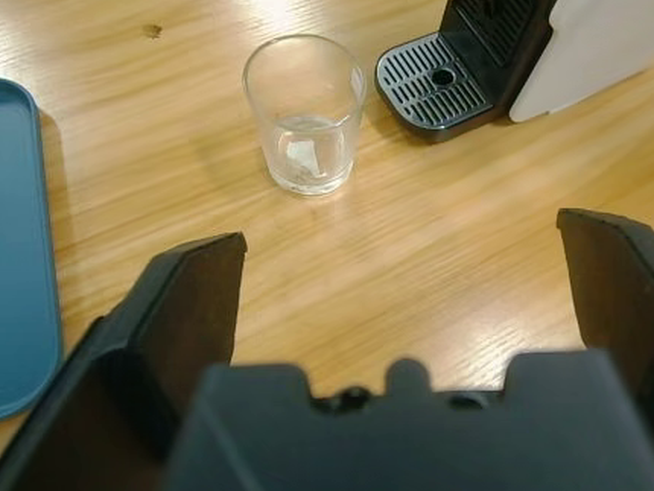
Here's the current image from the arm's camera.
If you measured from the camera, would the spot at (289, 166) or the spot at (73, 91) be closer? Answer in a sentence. Comparing how far the spot at (289, 166) and the spot at (73, 91) are from the camera, the nearer is the spot at (289, 166).
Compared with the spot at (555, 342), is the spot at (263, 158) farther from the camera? Yes
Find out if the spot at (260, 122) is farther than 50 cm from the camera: No
